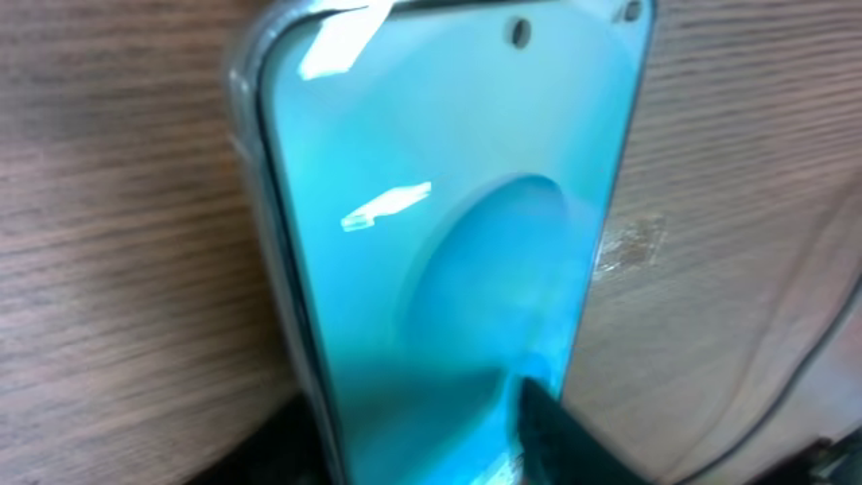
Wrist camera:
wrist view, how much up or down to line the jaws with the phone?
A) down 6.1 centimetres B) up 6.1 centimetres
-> B
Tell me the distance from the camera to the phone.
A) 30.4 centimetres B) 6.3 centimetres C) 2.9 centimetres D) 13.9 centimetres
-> B
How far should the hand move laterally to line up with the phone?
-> Right 0.1 centimetres
